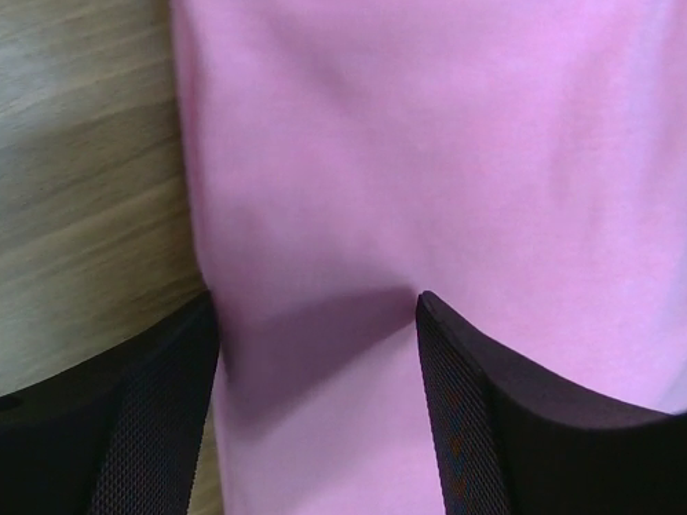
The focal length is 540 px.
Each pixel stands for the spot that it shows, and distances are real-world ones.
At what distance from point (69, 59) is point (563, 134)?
0.408ft

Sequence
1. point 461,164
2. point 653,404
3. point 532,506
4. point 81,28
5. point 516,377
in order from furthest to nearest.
point 653,404
point 461,164
point 81,28
point 516,377
point 532,506

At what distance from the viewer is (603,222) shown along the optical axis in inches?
6.07

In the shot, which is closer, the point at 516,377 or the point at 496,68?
the point at 516,377

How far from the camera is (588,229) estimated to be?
0.506ft

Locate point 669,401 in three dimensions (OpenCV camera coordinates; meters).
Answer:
(0.113, 0.050, 0.188)

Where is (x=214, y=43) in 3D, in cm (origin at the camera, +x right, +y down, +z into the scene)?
(-2.9, -4.8, 11.7)

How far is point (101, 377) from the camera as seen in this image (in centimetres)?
8.7

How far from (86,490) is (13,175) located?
8.3 centimetres

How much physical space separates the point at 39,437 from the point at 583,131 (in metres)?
0.141

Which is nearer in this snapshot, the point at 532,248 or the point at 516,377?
the point at 516,377

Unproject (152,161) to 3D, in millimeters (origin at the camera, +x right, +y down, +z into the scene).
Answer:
(-48, -24, 133)

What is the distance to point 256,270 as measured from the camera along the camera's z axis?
0.132 m

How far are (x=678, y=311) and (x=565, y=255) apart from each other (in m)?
0.048

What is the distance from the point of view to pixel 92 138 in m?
0.126

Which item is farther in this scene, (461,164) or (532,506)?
(461,164)

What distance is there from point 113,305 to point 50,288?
16mm

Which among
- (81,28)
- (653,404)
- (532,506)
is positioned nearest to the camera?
(532,506)

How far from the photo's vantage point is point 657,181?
154mm

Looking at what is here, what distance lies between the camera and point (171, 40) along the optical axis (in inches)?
4.90

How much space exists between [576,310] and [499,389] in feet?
0.303

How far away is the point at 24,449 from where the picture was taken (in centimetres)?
5.7

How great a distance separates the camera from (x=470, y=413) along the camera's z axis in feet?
0.290
